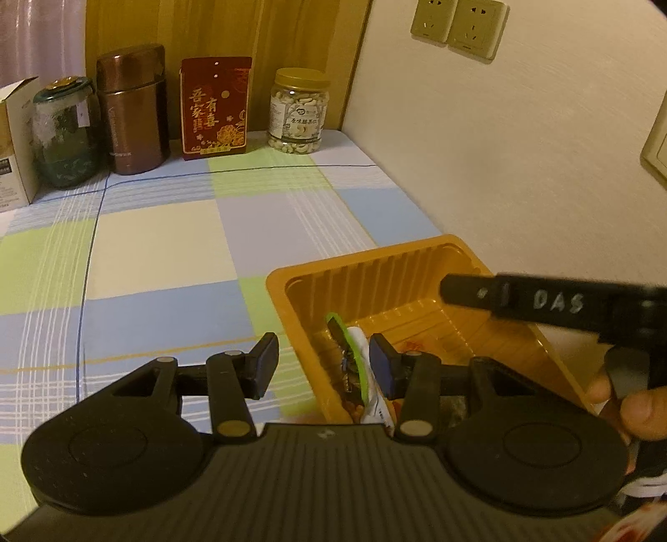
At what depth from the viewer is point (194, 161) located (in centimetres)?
45.0

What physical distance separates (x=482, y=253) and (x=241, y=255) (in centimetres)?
30.0

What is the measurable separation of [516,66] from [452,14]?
131mm

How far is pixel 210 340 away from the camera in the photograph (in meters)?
0.254

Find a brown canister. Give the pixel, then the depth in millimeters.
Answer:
(133, 108), 343 millimeters

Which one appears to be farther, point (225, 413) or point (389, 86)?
point (389, 86)

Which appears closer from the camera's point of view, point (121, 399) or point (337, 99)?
point (121, 399)

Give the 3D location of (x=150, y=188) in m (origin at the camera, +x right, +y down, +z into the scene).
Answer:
(-0.249, -0.108, 0.388)

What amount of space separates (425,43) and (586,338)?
0.451m

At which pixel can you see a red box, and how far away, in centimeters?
[214, 108], 40.6 centimeters

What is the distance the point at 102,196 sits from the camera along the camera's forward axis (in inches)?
14.16

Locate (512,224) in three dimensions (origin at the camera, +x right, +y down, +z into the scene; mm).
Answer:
(224, -46, 320)

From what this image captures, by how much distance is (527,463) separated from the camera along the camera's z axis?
0.041 m

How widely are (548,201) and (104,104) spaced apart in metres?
0.589

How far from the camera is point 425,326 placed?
303 mm

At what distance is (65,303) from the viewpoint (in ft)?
0.781

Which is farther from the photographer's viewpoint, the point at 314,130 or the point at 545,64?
the point at 314,130

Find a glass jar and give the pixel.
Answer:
[66, 133]

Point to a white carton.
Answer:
(14, 141)

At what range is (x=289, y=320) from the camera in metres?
0.206

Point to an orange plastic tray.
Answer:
(375,258)

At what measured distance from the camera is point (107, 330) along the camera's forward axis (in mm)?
234

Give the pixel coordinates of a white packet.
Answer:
(377, 404)
